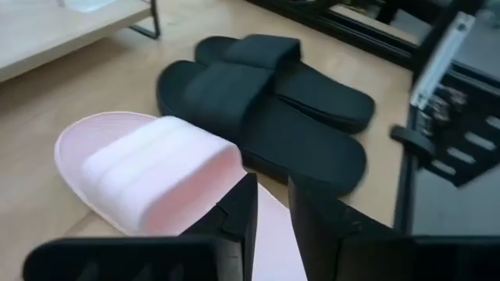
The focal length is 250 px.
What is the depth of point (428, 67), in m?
0.41
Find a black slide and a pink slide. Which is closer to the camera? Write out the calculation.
Black slide: pixel (330, 101), depth ≈ 30.4 cm
Pink slide: pixel (146, 167), depth ≈ 16.6 cm
Comparison: 16.6 < 30.4
Answer: pink slide
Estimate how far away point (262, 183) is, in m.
0.24
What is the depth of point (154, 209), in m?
0.16
